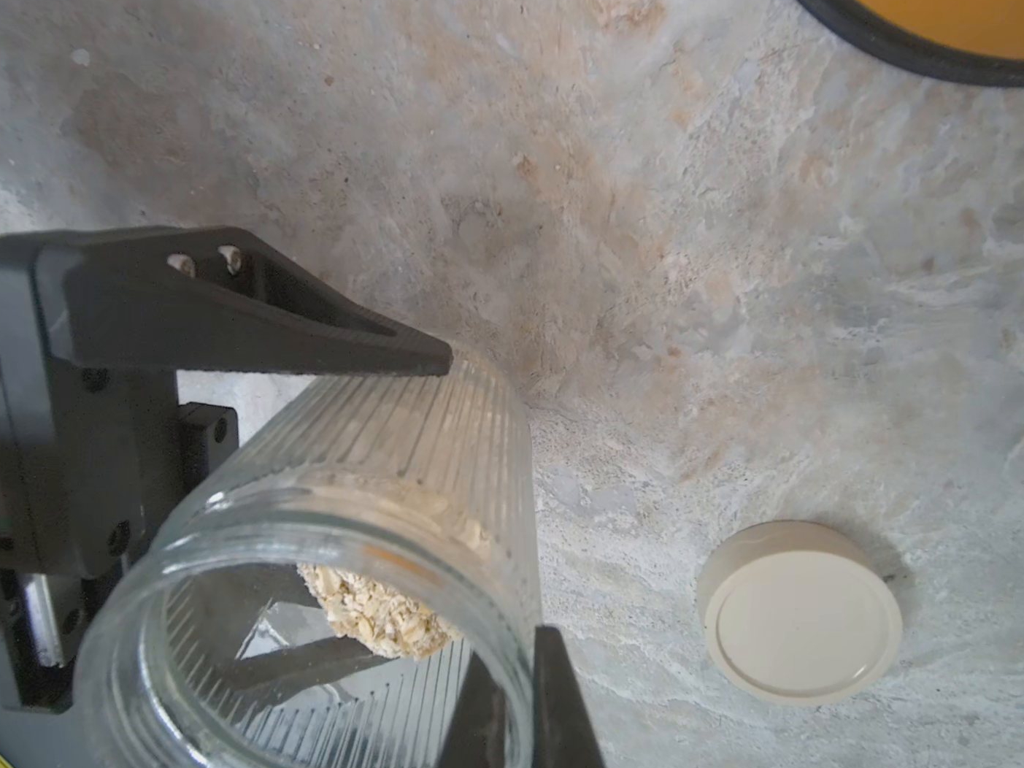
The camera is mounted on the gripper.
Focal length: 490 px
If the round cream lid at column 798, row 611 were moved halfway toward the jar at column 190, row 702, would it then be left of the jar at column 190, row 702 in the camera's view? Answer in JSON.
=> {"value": "no"}
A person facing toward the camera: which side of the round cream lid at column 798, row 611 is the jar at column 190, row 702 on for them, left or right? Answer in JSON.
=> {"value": "right"}
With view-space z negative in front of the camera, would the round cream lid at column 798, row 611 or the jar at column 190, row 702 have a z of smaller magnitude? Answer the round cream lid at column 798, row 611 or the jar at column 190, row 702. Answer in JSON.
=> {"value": "the jar"}
